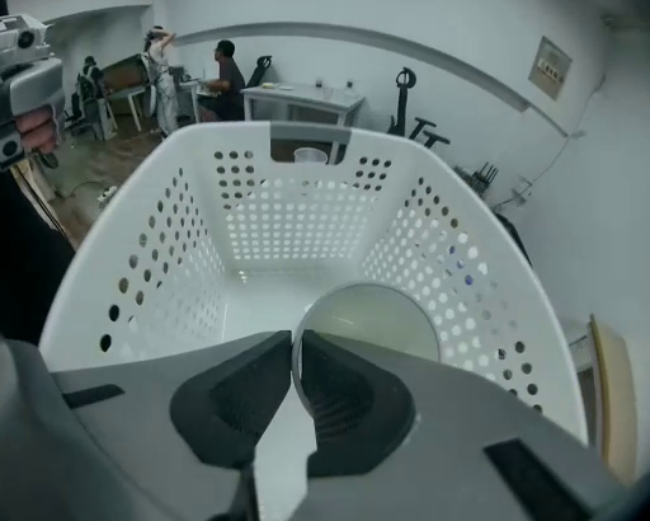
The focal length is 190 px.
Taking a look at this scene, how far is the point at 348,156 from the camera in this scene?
18.3 cm

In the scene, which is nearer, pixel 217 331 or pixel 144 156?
pixel 217 331

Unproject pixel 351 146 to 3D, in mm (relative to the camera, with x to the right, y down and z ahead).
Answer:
(29, -113, 174)

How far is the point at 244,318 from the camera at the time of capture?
260 mm

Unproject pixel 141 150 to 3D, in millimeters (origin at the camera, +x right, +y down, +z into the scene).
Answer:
(-2720, -1609, 1803)

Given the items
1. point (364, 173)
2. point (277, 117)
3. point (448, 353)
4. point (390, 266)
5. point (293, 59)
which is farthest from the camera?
point (277, 117)

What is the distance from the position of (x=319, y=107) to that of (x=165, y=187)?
160.7 centimetres

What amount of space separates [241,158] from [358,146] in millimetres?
119

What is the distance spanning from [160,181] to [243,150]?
0.082 meters

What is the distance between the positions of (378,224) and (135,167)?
3069 mm

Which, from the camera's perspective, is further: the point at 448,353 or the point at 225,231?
the point at 225,231

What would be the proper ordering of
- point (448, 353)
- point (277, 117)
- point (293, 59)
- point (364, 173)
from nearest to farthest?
point (448, 353) < point (364, 173) < point (293, 59) < point (277, 117)

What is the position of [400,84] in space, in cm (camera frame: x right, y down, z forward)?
(71.5, -147.6, 123.4)

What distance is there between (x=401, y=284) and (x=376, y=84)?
2.459 metres

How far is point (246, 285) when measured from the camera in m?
0.285

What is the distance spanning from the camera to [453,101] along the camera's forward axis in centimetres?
149.3

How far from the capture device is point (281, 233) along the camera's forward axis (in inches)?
9.79

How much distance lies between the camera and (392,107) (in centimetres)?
177.6

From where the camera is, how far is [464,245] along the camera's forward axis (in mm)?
149

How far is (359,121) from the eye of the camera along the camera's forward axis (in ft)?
6.562

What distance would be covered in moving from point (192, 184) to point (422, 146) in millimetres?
244

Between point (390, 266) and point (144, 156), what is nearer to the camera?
point (390, 266)

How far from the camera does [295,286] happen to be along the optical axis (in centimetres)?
30.3
